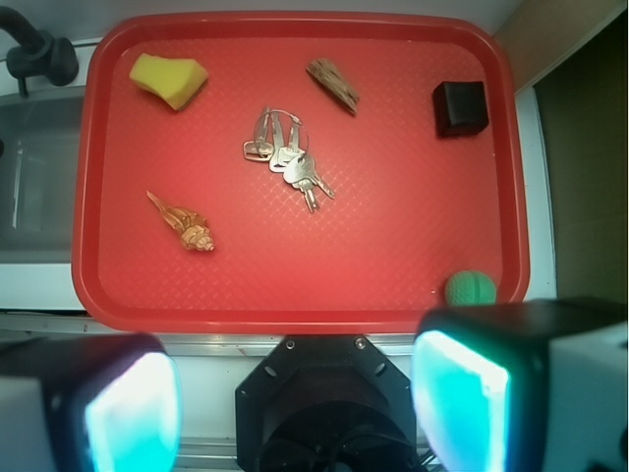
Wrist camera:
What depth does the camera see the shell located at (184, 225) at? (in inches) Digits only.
9.8
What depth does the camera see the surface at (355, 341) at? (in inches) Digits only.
10.2
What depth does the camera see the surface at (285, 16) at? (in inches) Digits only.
11.5
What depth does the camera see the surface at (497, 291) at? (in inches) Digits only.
11.0
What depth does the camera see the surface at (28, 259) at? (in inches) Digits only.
11.0
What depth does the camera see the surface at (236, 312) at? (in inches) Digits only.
10.7
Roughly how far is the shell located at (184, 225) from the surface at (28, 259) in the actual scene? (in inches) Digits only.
6.5
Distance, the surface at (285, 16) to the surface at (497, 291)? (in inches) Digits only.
12.4
